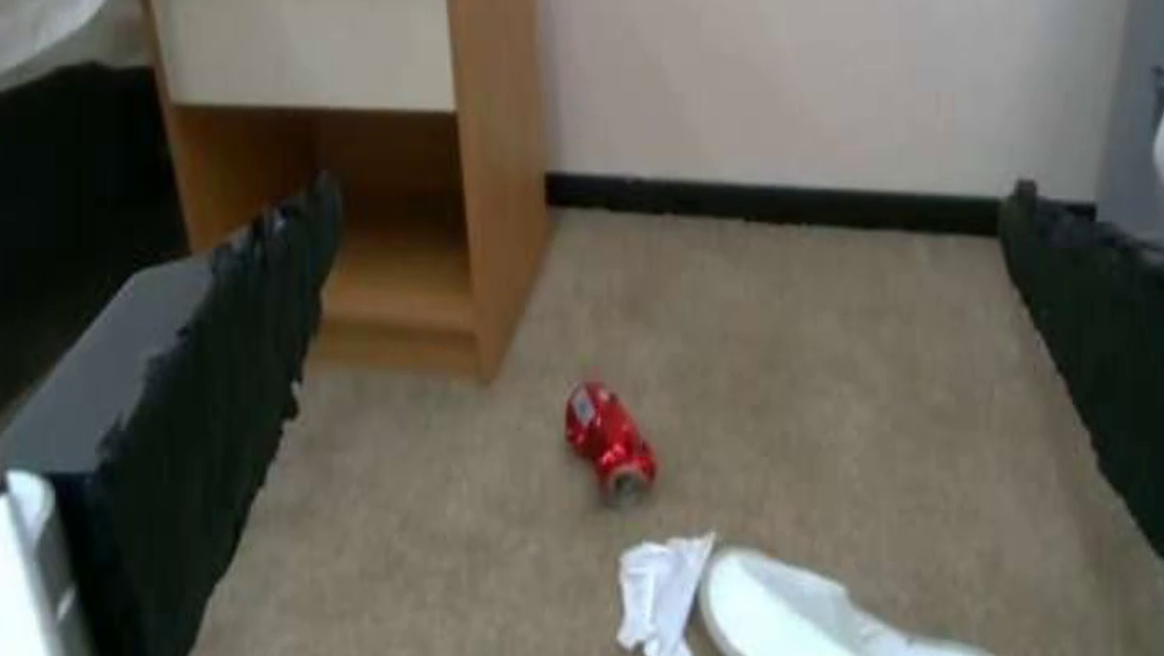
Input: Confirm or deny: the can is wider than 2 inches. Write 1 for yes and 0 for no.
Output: 1
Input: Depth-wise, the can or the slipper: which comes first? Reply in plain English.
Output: The slipper is the nearer one.
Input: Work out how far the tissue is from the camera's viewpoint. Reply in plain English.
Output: Estimated at 29.5 inches.
